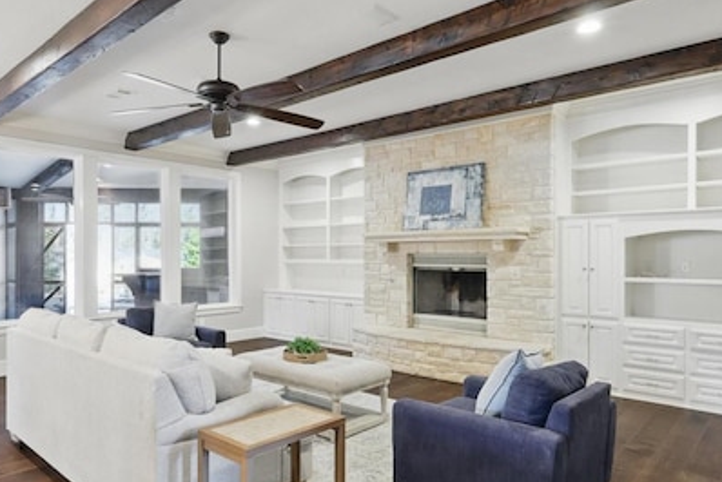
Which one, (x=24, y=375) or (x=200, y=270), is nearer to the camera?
(x=24, y=375)

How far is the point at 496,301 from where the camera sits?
19.8 ft

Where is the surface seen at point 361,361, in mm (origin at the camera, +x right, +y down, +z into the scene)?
(-8, 1018, 4434)

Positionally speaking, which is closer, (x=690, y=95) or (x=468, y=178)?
(x=690, y=95)

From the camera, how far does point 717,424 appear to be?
4516mm

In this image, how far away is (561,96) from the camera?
5.04 m

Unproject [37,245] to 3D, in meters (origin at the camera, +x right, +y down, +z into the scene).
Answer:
(-4.42, 0.07, 6.94)

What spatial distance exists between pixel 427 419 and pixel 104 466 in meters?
1.68

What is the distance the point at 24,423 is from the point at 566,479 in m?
3.37

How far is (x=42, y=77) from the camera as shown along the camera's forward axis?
13.4 feet

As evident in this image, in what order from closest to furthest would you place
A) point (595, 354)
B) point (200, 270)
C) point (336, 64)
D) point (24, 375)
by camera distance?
point (24, 375), point (336, 64), point (595, 354), point (200, 270)

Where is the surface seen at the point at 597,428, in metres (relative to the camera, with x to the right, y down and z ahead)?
(1.23, 0.99, 2.85)

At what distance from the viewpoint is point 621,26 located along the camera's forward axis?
13.1 feet

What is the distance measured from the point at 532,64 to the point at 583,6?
1465mm

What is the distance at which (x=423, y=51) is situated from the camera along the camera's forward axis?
3.93 metres

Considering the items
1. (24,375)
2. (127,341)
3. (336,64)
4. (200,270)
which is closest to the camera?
(127,341)

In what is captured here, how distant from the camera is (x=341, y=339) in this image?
7.73m

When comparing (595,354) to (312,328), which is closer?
(595,354)

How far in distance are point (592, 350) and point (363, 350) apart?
265 centimetres

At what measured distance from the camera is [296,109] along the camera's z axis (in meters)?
5.95

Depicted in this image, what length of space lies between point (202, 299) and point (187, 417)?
6243mm

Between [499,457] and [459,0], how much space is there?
274cm

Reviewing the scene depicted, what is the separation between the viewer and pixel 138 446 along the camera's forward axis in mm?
2326
